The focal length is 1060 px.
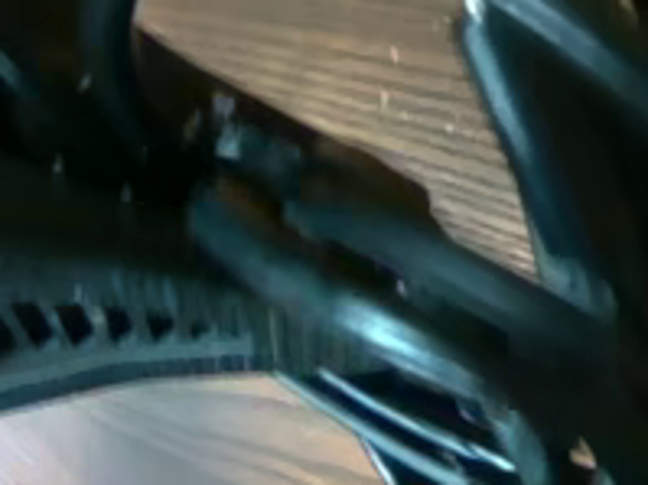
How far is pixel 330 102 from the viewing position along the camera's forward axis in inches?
9.24

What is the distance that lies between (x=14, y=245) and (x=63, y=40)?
22 mm

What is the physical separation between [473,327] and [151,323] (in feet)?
0.169

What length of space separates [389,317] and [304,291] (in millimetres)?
11

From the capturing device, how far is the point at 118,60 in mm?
112

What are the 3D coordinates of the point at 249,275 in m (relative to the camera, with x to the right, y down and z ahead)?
(-0.007, 0.003, 0.112)

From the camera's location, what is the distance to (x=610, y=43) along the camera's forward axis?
79 millimetres

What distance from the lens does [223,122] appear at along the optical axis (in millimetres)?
122

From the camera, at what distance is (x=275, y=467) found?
0.317 meters

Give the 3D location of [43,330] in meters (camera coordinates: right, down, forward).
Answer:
(-0.032, 0.010, 0.141)

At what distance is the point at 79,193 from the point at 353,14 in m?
0.114

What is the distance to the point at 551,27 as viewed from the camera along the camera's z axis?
0.080m

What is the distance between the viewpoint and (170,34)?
0.947 feet

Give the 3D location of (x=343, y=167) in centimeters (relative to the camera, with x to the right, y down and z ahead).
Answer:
(0.2, -0.8, 11.7)

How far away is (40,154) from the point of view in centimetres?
12.1

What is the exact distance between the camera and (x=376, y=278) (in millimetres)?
102
